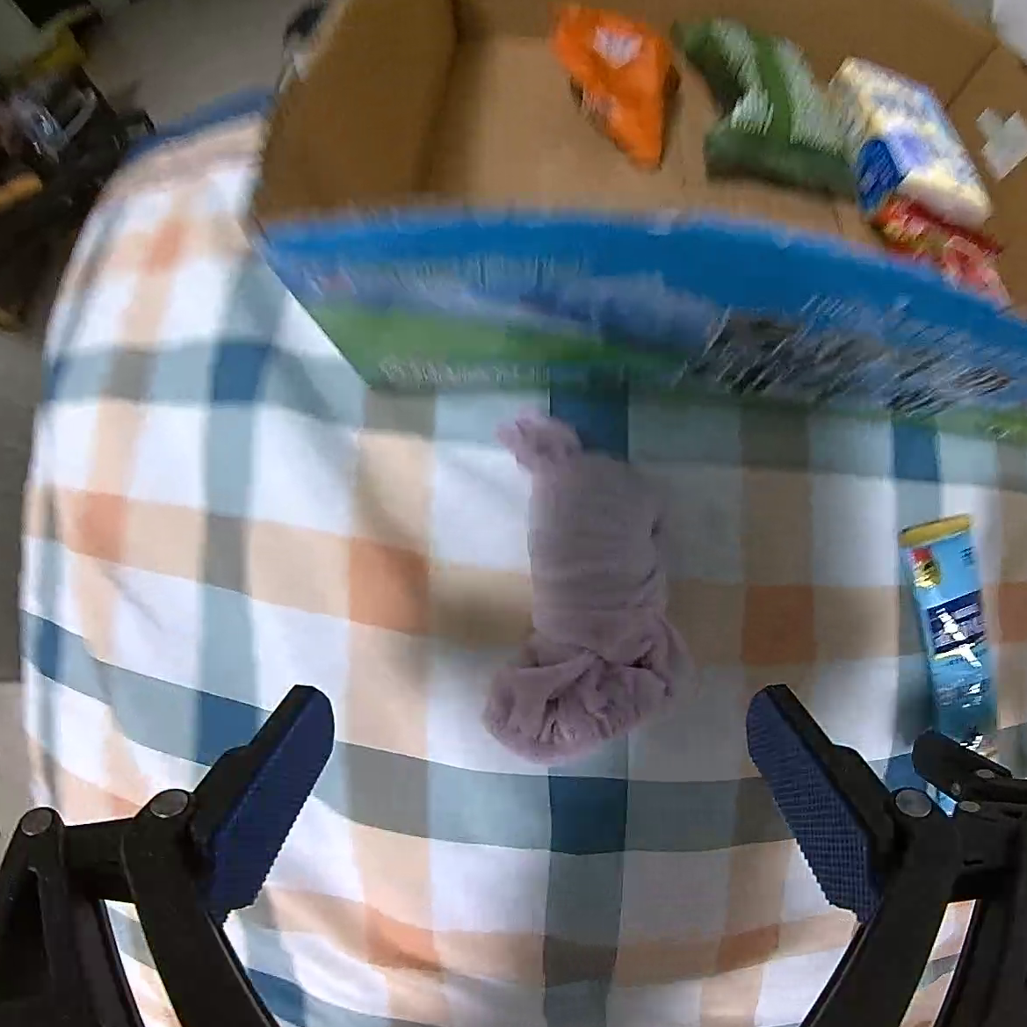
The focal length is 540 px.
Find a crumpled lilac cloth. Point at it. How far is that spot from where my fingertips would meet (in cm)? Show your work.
Where the fingertips would meet: at (535, 675), depth: about 13.1 cm
Crumpled lilac cloth: at (591, 598), depth: about 18.4 cm
Ahead = object depth - fingertip depth = 18.4 - 13.1 = 5.3 cm
Right of the fingertips: about 1.9 cm
Down from the fingertips: about -1.3 cm
Total distance = sqrt(ahead^2 + right^2 + down^2) = sqrt(5.3^2 + 1.9^2 + (-1.3)^2) = 5.8 cm
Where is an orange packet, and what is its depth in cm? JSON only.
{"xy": [613, 80], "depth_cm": 16.6}
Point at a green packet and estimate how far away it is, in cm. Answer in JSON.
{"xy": [763, 106], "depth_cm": 17.0}
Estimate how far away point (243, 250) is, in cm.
20.5
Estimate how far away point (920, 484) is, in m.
0.195
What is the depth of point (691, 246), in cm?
8.8
